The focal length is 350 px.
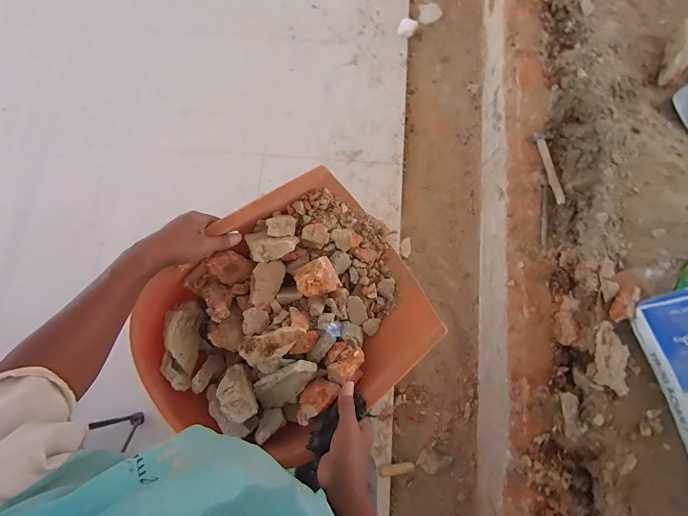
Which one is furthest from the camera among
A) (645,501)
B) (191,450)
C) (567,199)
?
(567,199)

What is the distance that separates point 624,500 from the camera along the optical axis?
899mm

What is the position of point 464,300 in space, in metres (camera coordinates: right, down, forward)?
(0.465, 0.163, 1.350)

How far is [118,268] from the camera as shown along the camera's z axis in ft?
1.399

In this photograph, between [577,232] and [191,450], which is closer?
[191,450]

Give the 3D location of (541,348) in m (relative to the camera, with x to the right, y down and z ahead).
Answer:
(0.611, 0.279, 1.078)

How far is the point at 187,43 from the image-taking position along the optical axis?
1857mm

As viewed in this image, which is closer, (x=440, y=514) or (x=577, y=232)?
(x=577, y=232)

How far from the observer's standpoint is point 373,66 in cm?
158.9

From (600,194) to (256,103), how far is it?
54.50 inches

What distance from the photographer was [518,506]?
39.86 inches

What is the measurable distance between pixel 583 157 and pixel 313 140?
101.4cm

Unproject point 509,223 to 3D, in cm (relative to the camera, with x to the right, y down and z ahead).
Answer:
(57.4, -12.0, 120.2)

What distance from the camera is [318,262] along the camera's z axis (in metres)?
0.520

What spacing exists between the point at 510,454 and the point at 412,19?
1.821 m

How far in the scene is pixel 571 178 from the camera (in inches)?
45.46

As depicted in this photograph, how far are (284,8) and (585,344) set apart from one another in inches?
73.69

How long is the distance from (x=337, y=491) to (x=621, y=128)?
4.363 ft

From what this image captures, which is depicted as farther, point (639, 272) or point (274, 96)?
point (274, 96)

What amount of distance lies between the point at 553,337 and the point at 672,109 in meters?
0.915

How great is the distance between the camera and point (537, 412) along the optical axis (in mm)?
1035

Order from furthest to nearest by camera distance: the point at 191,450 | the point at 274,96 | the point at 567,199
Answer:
the point at 274,96, the point at 567,199, the point at 191,450

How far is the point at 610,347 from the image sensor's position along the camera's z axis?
962mm
